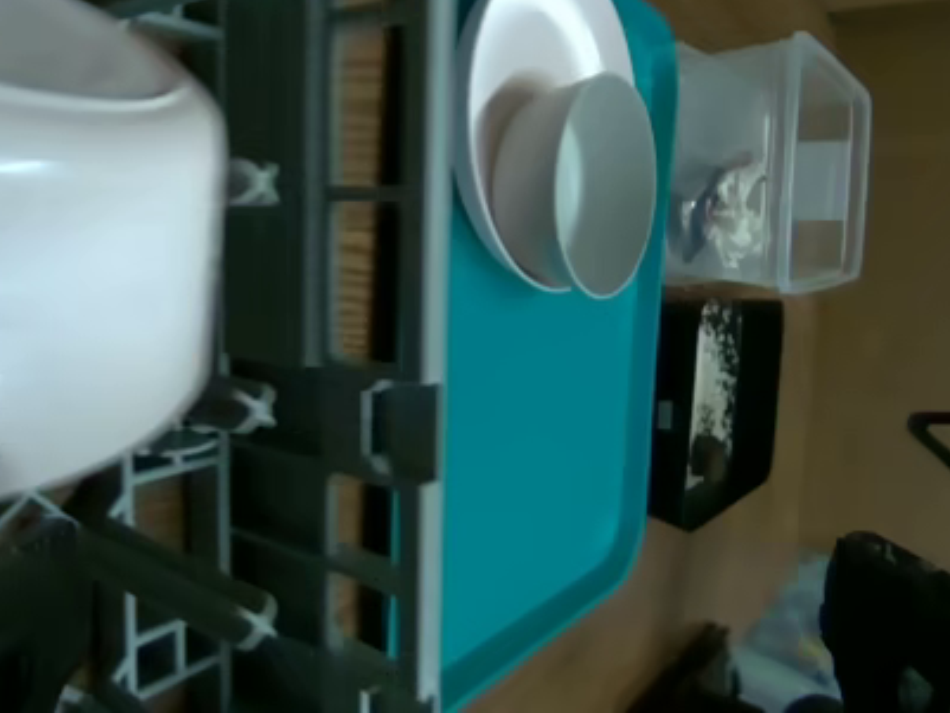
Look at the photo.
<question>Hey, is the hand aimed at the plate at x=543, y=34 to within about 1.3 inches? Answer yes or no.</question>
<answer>no</answer>
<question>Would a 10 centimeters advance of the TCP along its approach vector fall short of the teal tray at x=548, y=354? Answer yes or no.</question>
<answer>yes</answer>
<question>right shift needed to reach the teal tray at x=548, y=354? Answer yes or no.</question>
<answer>yes</answer>
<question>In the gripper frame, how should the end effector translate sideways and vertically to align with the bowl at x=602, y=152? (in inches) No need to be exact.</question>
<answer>3 to the right, then 2 down</answer>
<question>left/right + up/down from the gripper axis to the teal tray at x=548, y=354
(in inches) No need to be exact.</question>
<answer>2 to the right, then 7 down</answer>
